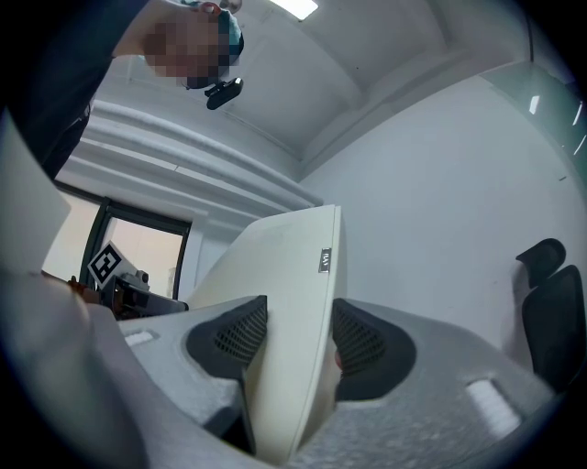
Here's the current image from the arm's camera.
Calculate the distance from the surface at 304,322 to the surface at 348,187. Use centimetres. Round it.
135
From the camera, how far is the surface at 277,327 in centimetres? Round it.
11
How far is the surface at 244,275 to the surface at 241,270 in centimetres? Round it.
1
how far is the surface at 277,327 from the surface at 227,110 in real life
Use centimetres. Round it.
250
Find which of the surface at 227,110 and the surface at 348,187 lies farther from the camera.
surface at 227,110
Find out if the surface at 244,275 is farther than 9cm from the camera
Yes.
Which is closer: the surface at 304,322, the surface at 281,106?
surface at 304,322
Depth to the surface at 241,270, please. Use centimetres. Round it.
16
